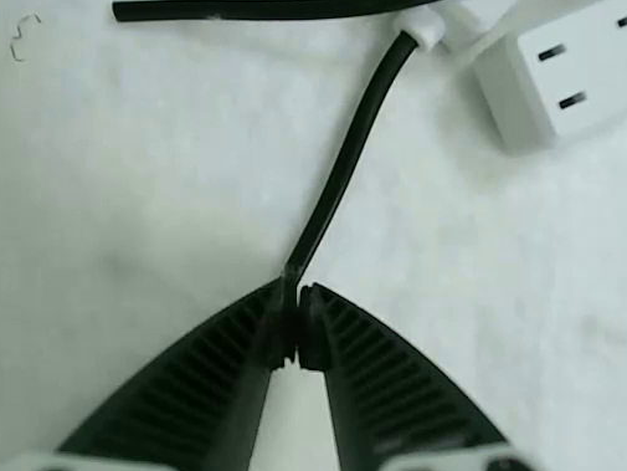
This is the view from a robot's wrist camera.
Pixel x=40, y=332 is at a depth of 134 mm.
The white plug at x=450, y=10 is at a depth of 131 mm.
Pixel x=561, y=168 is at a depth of 146 mm.
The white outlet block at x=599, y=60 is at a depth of 129 mm.
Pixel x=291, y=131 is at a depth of 140 mm.
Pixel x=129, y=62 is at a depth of 138 mm.
